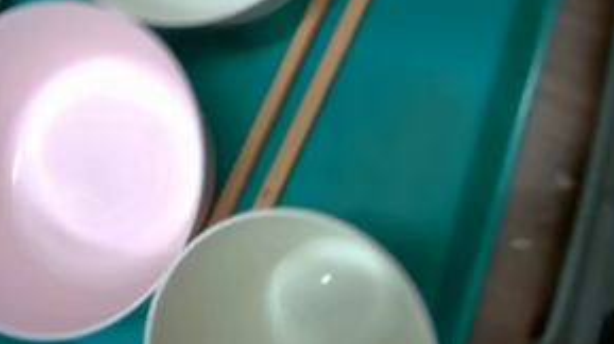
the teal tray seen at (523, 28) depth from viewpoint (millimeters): 254
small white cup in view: Y.
